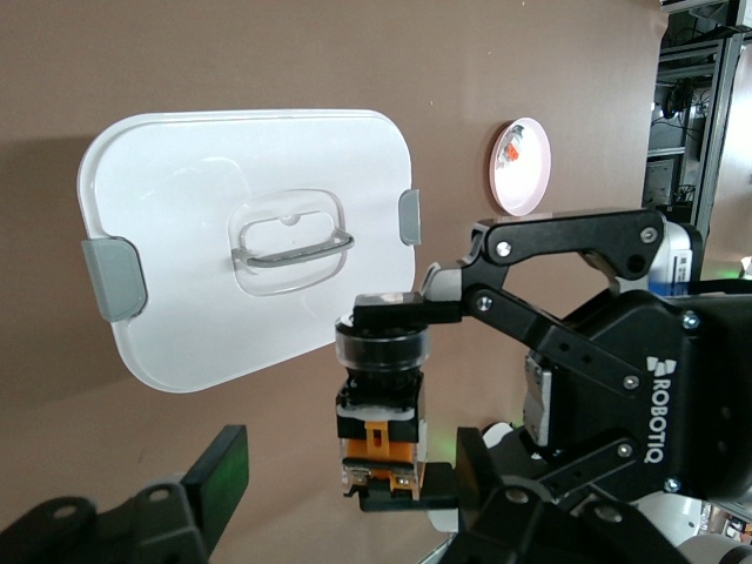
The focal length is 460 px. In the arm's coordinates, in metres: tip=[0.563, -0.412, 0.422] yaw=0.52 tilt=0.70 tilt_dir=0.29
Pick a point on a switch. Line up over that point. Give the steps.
Switch: pixel (378, 401)
Spot straight below the gripper: (342, 452)
Error right in the picture ≈ 0.009 m
Error up in the picture ≈ 0.021 m
Picture right, in the arm's axes = (cos(yaw), sin(yaw)) = (cos(0.52), sin(0.52)) = (0.868, 0.497)
Picture up, in the arm's axes = (-sin(yaw), cos(yaw)) = (-0.497, 0.868)
Move = error right · picture right + error up · picture up = 0.009 · (0.868, 0.497) + 0.021 · (-0.497, 0.868) = (-0.003, 0.023) m
Target = tip + move = (0.563, -0.412) + (-0.003, 0.023) = (0.560, -0.389) m
Distance to move = √((-0.003)² + 0.023²) = 0.023 m
Lined up to begin with (within 0.02 m)? 0.023 ≥ 0.02, so no
